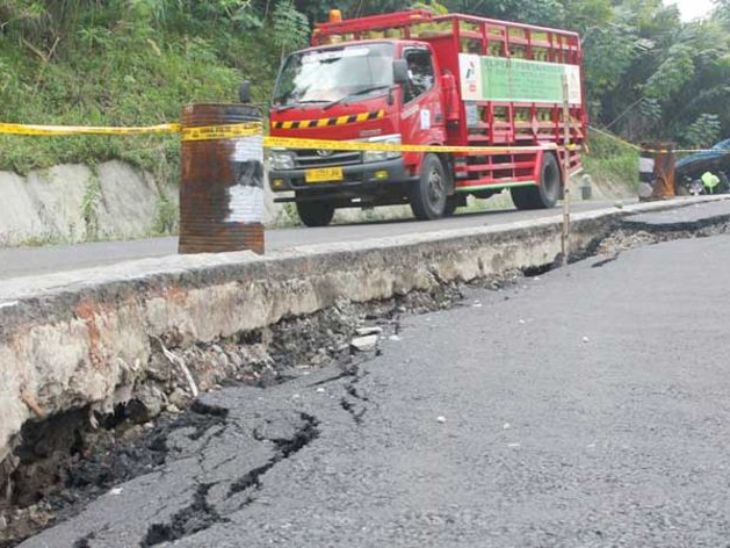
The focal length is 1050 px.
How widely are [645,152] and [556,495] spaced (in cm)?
1588

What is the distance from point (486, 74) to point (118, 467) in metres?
12.5

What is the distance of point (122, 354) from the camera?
419cm

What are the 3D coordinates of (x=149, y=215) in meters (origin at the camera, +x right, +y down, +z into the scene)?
(-3.06, -0.83, 14.86)

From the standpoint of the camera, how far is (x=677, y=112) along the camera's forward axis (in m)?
34.7

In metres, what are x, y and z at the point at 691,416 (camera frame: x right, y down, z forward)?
(1.29, 0.56, 4.21)

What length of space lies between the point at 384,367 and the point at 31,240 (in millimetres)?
6969

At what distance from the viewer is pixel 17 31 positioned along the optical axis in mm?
15420

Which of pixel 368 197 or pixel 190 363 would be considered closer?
pixel 190 363

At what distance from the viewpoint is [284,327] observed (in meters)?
5.73

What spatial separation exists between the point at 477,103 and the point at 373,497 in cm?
1247

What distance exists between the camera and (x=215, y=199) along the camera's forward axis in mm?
5908

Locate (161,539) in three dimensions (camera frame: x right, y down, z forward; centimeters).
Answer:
(-59, 77, 307)

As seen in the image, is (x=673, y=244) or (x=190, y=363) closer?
(x=190, y=363)

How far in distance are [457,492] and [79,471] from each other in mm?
1415

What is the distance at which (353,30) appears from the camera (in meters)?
15.4

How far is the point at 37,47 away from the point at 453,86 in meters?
6.26

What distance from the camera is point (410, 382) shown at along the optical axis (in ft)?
15.9

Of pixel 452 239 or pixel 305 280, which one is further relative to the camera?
pixel 452 239

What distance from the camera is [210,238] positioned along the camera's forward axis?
589 cm

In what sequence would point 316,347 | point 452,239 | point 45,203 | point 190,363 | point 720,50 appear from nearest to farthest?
point 190,363
point 316,347
point 452,239
point 45,203
point 720,50

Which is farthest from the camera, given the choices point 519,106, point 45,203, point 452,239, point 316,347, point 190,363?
point 519,106

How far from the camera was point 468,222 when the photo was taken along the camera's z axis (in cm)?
1301
